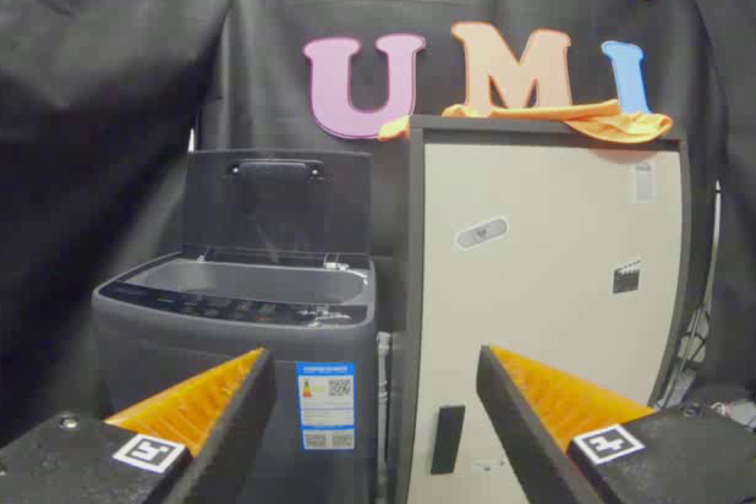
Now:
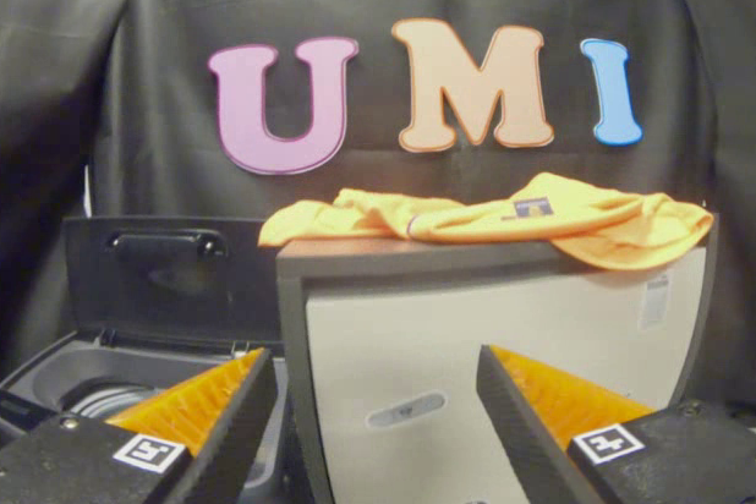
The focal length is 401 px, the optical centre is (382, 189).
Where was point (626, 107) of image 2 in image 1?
[641, 97]
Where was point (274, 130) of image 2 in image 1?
[357, 103]
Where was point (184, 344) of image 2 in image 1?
[280, 256]
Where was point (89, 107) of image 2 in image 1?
[203, 76]
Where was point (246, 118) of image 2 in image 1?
[334, 93]
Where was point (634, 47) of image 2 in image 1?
[649, 48]
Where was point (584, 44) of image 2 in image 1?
[605, 45]
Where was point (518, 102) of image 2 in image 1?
[550, 89]
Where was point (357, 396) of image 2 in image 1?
[452, 214]
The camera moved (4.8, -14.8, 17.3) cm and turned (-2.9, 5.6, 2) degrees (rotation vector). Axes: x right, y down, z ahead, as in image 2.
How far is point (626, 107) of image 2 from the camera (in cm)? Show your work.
In image 1: (641, 97)
Lens distortion: too large to triangulate
Estimated depth ≈ 80.9 cm
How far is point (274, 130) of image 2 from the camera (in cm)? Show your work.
In image 1: (357, 103)
Lens distortion: too large to triangulate
Estimated depth ≈ 74.9 cm
